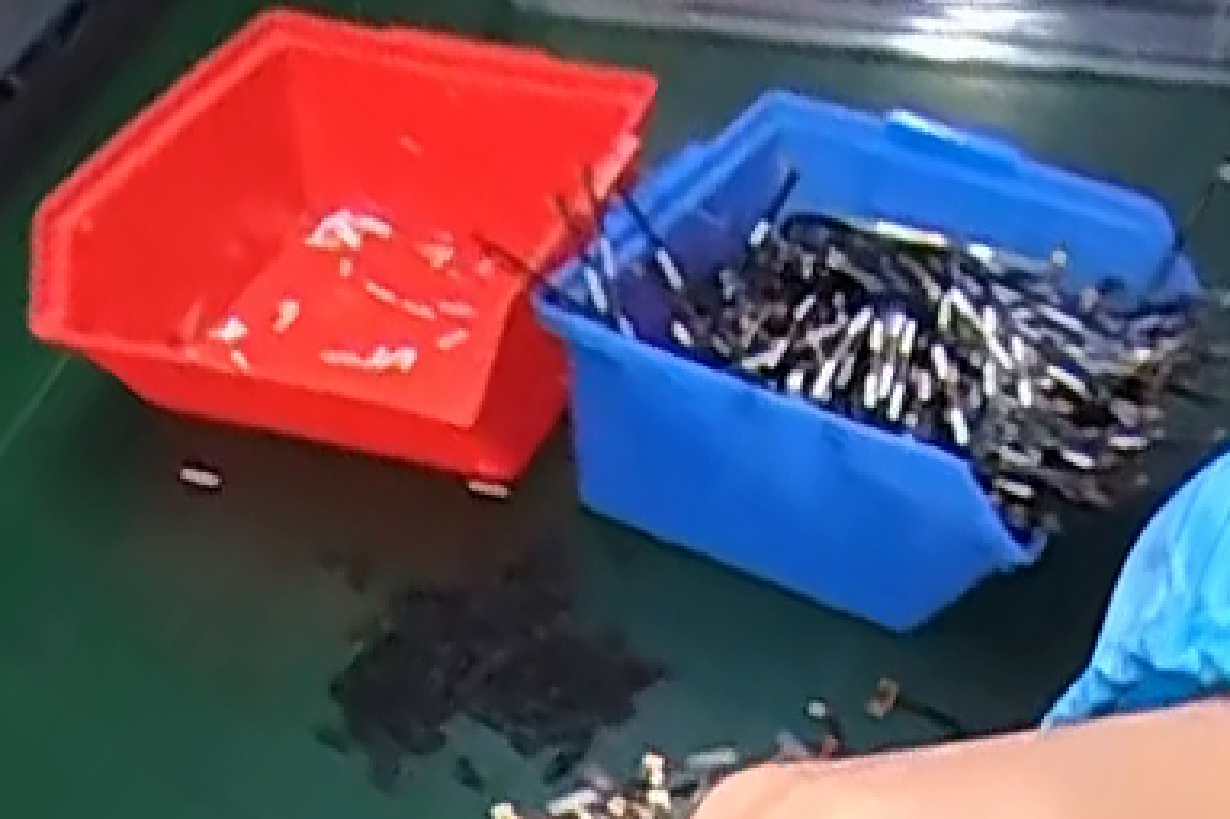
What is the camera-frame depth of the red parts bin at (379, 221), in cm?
50.3
